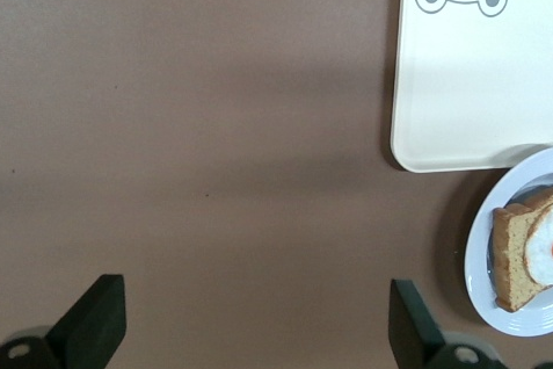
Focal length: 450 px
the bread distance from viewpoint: 46.8 centimetres
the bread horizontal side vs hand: right
